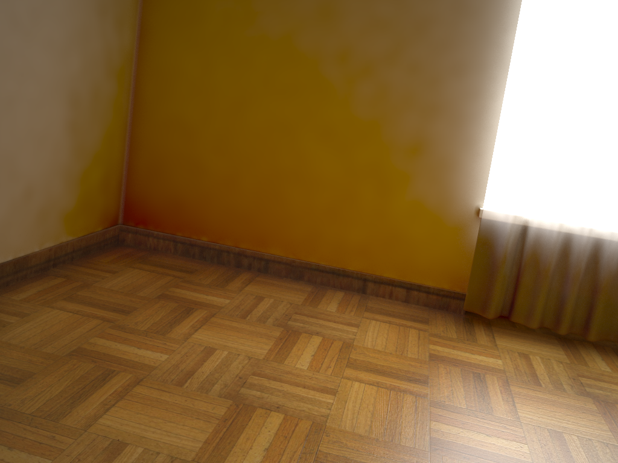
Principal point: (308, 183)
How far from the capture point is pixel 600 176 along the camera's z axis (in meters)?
2.05

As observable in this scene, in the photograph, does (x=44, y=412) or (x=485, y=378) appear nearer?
(x=44, y=412)

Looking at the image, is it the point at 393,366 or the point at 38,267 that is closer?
the point at 393,366

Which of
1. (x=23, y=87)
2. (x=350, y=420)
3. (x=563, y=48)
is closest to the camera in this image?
(x=350, y=420)

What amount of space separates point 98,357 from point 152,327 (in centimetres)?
26

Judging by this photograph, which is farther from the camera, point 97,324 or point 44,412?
point 97,324

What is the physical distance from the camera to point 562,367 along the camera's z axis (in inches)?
76.1

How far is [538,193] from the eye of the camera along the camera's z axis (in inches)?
84.6

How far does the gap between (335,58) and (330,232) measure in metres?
0.78

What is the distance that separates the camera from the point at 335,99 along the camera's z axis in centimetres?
236

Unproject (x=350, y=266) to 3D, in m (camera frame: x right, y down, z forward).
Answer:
(0.19, 0.38, 2.42)

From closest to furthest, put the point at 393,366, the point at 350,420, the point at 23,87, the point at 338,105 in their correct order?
the point at 350,420
the point at 393,366
the point at 23,87
the point at 338,105

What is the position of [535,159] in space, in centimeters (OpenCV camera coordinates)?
(91, -10, 214)

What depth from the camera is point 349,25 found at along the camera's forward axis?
2306 mm

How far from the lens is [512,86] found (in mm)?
2115

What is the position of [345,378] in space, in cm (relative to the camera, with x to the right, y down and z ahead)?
(11, 60, 163)

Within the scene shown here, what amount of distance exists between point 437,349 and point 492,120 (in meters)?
0.96

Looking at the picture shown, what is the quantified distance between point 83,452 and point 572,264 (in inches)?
72.4

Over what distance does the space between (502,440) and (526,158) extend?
1094 millimetres

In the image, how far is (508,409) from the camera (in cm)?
159

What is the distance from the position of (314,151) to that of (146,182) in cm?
85

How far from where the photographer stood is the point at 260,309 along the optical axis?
208 cm

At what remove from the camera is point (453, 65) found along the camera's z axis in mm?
2232
